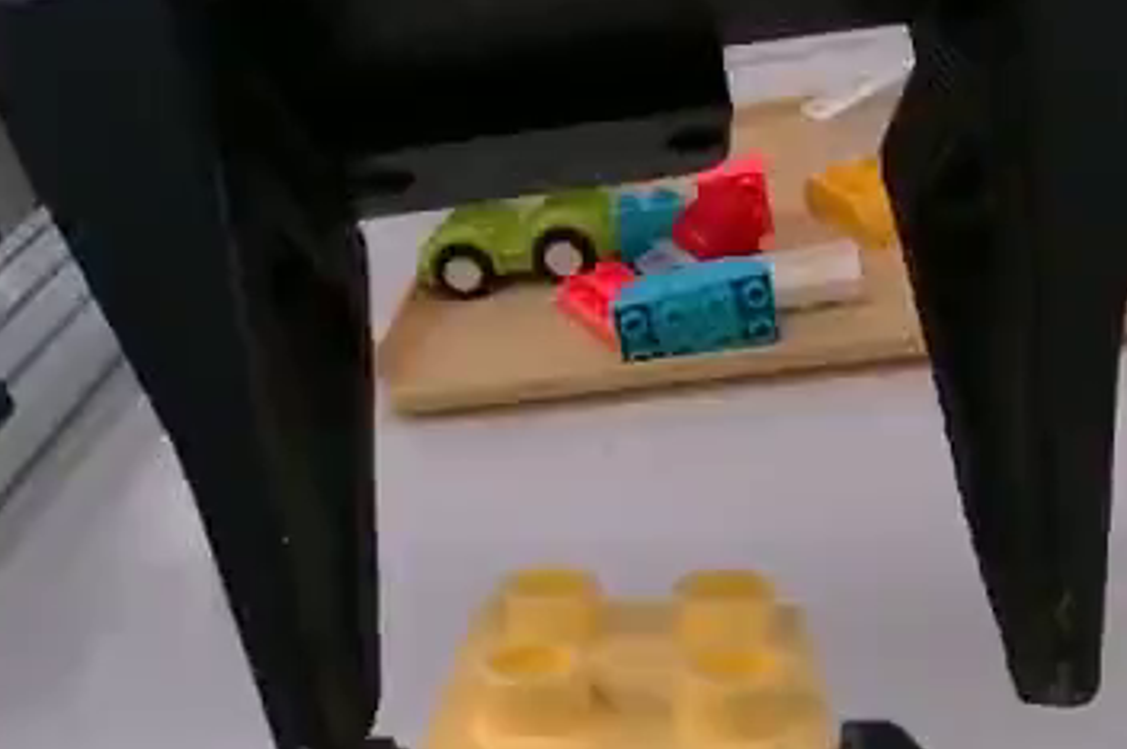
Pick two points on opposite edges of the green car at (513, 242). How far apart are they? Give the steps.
Actual size ≈ 9.0 cm
Edges: (421, 261), (612, 223)
Size in pixels = sqrt((612 - 421)^2 + (261 - 223)^2) = 195 px
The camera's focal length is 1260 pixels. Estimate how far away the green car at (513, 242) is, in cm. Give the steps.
Distance from the camera = focal length * actual size / size in pixels = 1260 * 9.0 / 195 = 58.2 cm
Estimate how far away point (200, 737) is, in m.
0.373
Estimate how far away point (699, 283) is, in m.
0.482
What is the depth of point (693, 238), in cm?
54.5
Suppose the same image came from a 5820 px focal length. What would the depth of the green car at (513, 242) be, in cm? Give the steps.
Distance from the camera = focal length * actual size / size in pixels = 5820 * 9.0 / 195 = 268.6 cm
